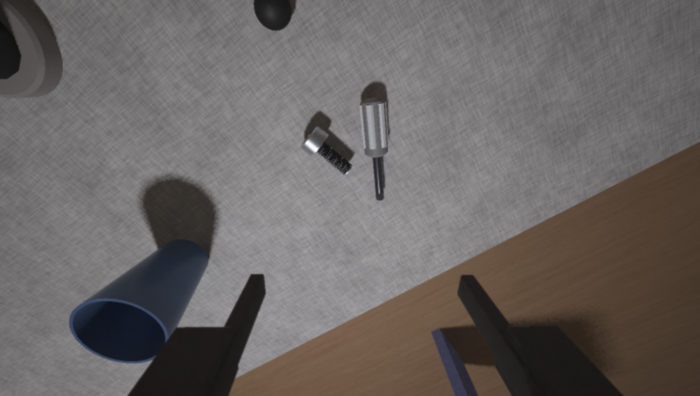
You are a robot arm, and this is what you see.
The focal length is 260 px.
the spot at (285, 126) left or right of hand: left
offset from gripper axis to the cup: left 0.194 metres, down 0.100 metres
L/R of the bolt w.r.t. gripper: left
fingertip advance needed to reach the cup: 0.119 metres
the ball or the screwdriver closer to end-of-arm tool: the screwdriver
